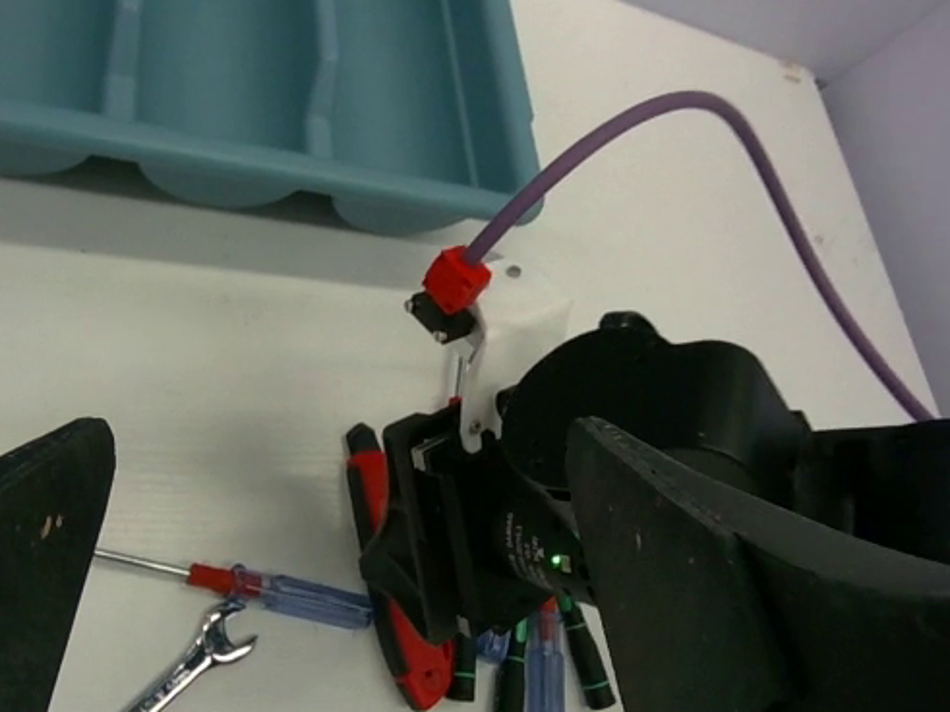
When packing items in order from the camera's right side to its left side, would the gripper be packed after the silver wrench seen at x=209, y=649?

no

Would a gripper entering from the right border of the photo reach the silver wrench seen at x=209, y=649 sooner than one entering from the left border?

no

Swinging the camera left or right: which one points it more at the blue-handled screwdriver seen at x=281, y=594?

left

